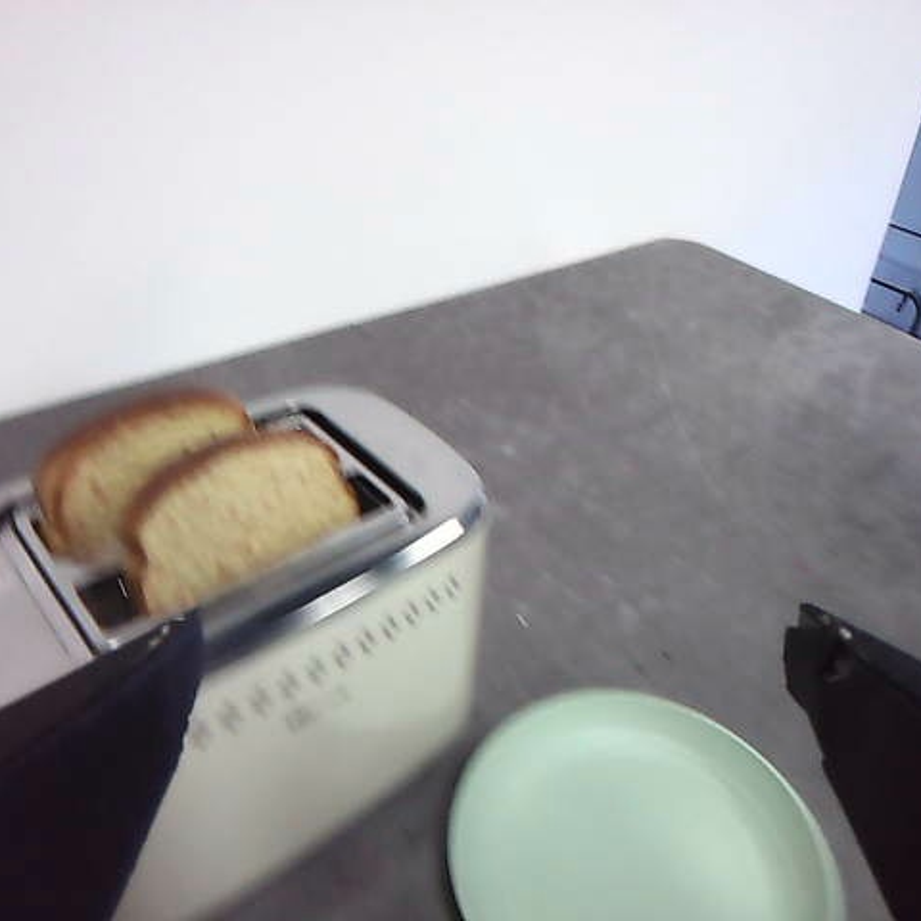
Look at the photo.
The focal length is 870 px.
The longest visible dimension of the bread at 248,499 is 9.8 cm.
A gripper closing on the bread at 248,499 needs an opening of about 6.0 cm.
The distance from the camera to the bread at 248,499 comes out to 37.6 cm.
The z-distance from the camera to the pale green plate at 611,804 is 49.8 cm.
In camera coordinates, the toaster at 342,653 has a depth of 39.1 cm.
